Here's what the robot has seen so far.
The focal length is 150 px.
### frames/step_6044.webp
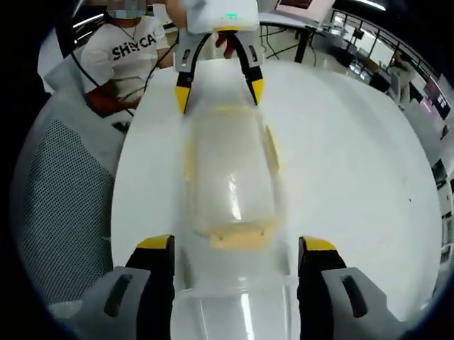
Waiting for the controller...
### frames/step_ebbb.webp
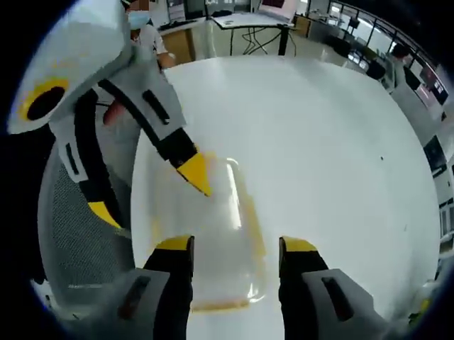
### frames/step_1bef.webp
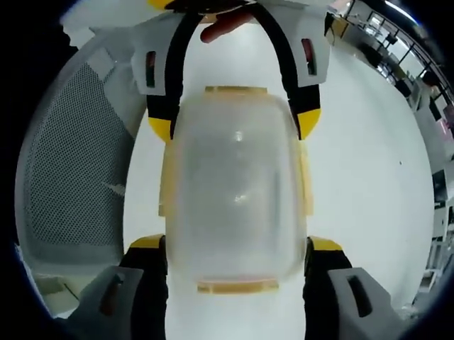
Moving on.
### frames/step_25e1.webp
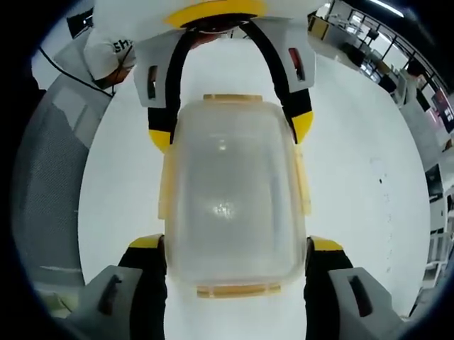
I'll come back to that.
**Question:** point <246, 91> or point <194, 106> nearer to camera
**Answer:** Point <194, 106>

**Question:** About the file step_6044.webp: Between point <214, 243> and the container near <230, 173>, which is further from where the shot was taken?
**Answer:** The container near <230, 173>

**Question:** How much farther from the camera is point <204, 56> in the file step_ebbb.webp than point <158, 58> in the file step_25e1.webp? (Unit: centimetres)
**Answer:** 162.2 centimeters

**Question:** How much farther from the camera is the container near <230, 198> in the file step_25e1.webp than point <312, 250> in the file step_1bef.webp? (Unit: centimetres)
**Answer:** 10.7 centimeters

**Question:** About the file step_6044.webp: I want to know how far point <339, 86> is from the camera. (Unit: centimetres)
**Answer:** 32.1 centimeters

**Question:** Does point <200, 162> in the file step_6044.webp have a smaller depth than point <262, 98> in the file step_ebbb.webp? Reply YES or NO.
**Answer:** YES

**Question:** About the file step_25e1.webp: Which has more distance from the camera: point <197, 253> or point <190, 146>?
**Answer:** Point <190, 146>

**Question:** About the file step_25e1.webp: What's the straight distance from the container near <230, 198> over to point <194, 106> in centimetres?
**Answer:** 14.1 centimeters

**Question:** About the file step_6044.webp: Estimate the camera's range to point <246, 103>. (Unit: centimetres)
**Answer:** 24.2 centimeters

